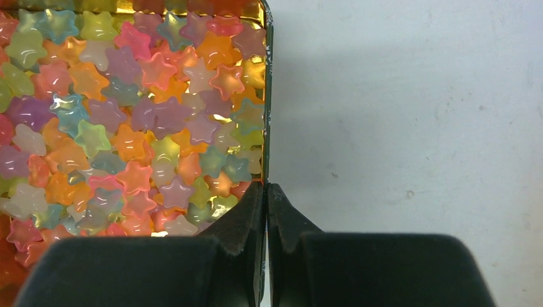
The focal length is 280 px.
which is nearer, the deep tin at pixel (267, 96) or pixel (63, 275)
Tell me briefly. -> Should be pixel (63, 275).
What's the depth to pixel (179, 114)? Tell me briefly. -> Depth: 6.6 in.
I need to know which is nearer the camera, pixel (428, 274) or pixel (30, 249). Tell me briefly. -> Pixel (428, 274), I think.
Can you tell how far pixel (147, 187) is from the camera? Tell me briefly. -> 6.8 in, roughly.
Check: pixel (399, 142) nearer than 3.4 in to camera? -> nope
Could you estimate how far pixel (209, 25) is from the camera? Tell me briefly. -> About 6.4 in.
